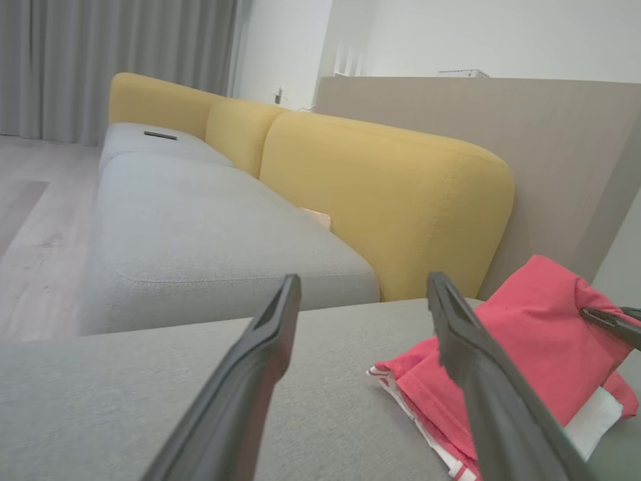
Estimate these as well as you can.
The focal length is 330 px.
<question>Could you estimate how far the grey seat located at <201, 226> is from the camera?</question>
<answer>approx. 71.5 centimeters</answer>
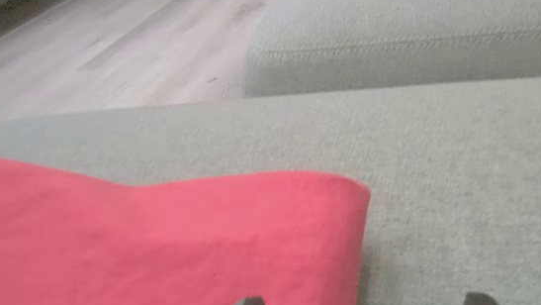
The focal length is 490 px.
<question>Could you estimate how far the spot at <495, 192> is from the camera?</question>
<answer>approx. 19.4 centimeters</answer>
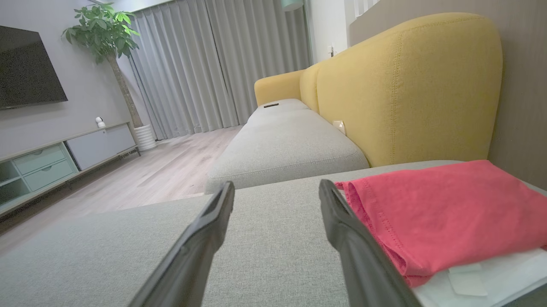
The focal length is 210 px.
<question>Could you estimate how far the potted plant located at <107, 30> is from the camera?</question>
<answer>approx. 264.8 centimeters</answer>
